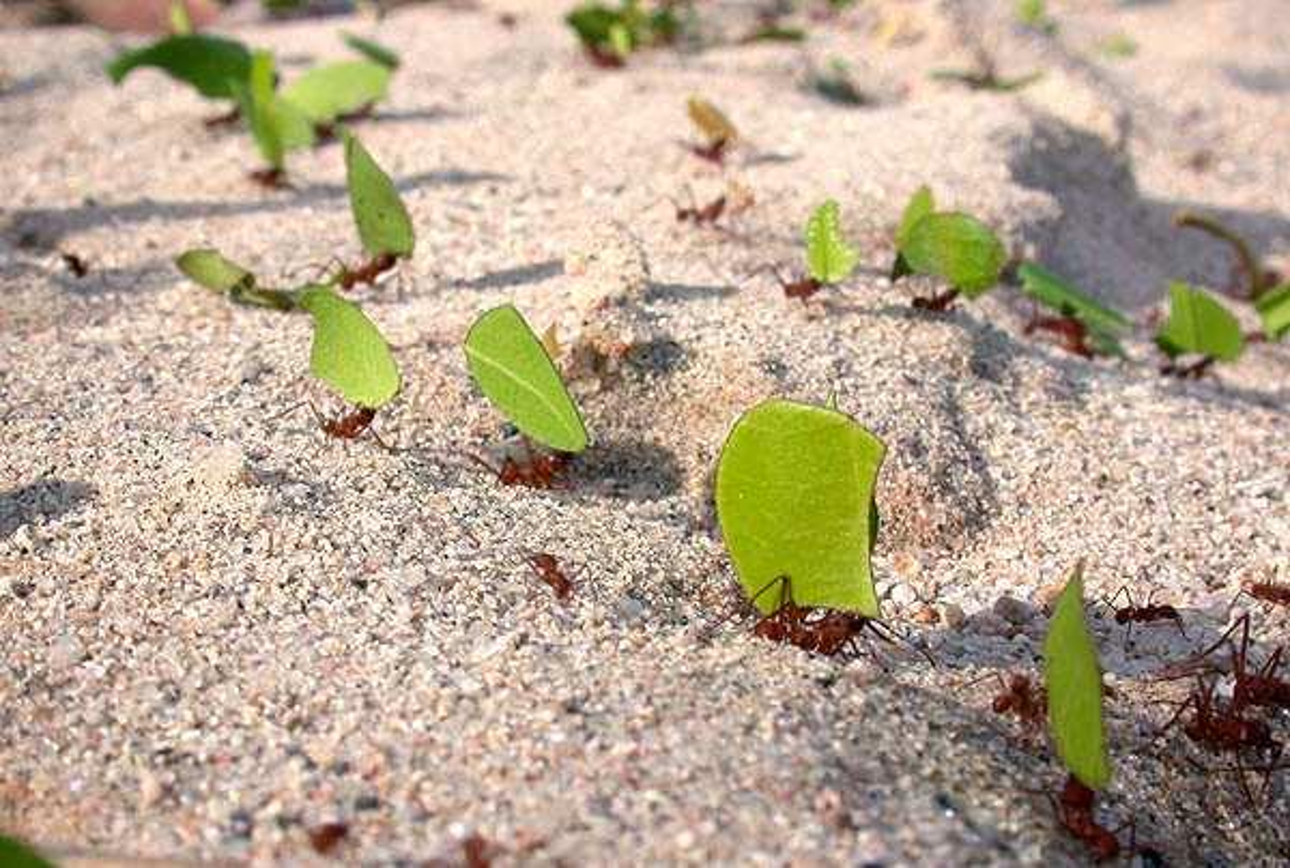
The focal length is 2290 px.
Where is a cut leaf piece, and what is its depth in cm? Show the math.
Position in the image: (1076, 688)
Opposite edges: (1071, 572), (1088, 787)
Size in pixels = sqrt((1088 - 1071)^2 + (787 - 572)^2) = 216 px
True size: about 1.6 cm
Depth = focal length * true size / size in pixels = 2290 * 1.6 / 216 = 17.0 cm
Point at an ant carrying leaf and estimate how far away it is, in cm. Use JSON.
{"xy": [1198, 331], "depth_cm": 24.9}
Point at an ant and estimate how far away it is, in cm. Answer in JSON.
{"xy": [527, 469], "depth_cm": 20.8}
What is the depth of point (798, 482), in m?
0.182
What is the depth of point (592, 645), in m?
0.182
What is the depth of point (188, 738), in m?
0.170
